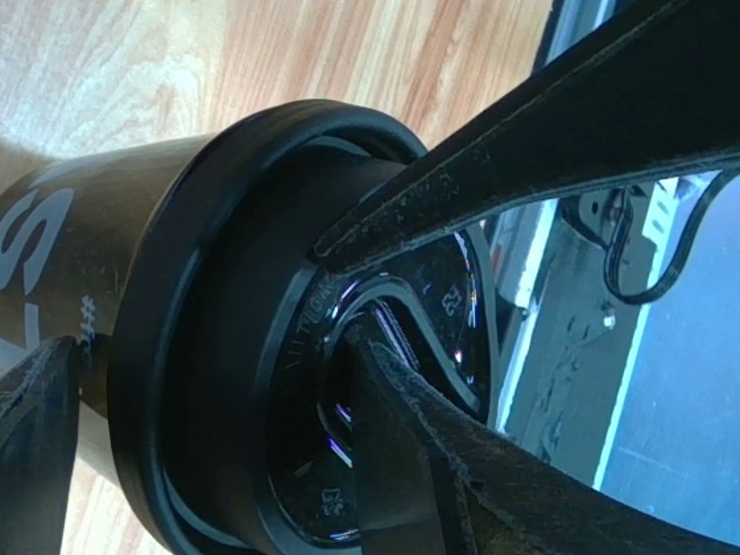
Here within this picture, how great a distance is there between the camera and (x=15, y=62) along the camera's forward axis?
19.9 cm

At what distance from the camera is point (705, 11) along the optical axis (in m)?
0.075

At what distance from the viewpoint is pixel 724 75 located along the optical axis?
0.076 metres

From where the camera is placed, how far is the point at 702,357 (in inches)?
22.68

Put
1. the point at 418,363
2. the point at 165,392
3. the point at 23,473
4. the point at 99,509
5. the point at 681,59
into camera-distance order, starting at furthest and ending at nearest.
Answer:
the point at 99,509
the point at 418,363
the point at 165,392
the point at 23,473
the point at 681,59

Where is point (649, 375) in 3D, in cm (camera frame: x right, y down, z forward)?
(15.2, 5.4, 51.5)

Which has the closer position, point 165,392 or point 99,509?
point 165,392

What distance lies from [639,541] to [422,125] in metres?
0.269

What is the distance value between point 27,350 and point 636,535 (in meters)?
0.122

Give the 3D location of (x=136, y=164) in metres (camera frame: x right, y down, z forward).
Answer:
(-0.044, -0.021, 0.156)

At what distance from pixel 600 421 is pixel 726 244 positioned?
0.603 ft

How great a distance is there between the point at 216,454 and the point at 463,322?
5.8cm

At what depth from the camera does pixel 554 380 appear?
42.7 centimetres

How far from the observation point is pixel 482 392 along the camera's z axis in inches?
6.73

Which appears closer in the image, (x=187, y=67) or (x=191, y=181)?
(x=191, y=181)

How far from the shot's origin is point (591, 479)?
0.469 m

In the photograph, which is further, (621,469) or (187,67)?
(621,469)

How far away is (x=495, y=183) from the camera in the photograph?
9.8 cm

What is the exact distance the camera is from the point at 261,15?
26.0 centimetres

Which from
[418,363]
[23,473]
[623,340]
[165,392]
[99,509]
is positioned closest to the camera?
[23,473]

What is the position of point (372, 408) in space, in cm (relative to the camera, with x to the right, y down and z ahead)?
(0.0, 1.9, 12.6)

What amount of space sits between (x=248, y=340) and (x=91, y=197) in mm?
54

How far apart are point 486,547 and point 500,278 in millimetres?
320
